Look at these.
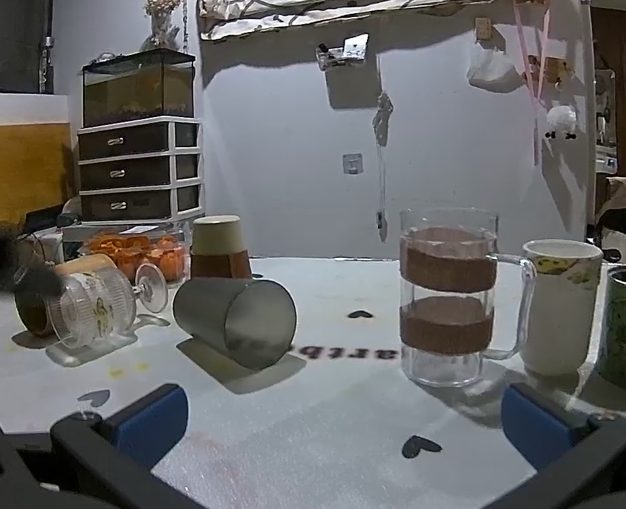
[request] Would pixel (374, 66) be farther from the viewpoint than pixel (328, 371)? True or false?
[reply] true
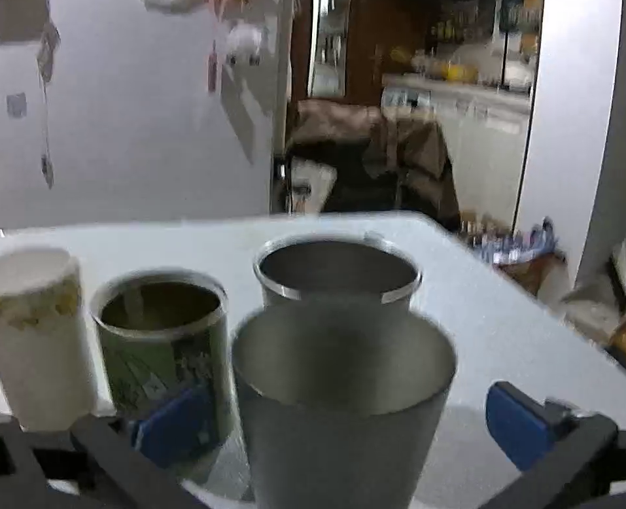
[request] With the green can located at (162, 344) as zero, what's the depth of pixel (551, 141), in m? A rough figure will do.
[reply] 1.4 meters
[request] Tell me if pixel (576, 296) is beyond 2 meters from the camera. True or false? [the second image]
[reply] false
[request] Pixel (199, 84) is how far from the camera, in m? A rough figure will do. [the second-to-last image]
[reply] 1.4 meters
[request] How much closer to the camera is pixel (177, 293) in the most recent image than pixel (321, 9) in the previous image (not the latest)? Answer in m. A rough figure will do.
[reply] 0.9 meters
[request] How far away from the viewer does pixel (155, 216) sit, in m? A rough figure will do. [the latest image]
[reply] 1.2 meters
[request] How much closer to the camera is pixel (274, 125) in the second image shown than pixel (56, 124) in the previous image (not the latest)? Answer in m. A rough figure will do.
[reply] 0.3 meters
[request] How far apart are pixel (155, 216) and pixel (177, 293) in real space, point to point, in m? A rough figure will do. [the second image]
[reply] 1.0 meters
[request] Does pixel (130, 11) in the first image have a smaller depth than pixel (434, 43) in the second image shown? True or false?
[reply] true
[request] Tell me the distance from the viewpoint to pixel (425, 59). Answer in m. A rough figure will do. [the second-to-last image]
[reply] 1.2 meters
